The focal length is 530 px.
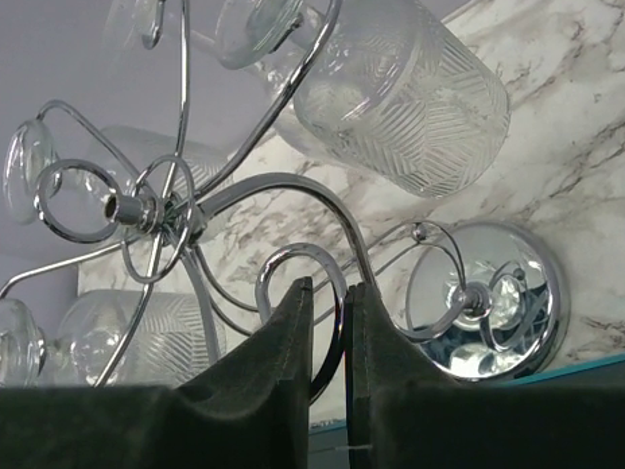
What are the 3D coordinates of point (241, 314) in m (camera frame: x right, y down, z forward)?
(-0.087, 0.100, 0.672)

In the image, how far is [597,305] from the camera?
0.395 metres

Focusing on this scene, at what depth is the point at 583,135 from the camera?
0.431 m

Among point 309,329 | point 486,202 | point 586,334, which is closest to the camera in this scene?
point 309,329

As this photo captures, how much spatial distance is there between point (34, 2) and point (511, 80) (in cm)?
45.8

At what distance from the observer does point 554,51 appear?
46.7 cm

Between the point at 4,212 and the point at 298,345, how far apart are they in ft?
2.923

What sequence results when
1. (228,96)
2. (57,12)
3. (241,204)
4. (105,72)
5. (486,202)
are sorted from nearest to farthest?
(486,202) < (57,12) < (105,72) < (228,96) < (241,204)

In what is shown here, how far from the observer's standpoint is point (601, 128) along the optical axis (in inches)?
16.63

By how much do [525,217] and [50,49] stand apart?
0.508 m

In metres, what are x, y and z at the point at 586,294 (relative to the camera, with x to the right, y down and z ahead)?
(0.218, 0.048, 0.403)

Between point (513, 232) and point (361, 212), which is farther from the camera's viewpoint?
point (361, 212)

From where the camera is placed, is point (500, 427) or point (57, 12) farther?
point (57, 12)

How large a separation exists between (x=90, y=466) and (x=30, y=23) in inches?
23.98

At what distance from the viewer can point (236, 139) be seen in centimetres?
74.9

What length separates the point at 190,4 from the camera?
1.721 feet

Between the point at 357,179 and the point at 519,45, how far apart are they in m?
0.218

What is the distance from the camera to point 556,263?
1.393 ft

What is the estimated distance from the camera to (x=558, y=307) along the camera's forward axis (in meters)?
0.410

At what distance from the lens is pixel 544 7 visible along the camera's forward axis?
484 mm

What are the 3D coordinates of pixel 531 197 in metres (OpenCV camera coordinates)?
(0.194, -0.033, 0.451)
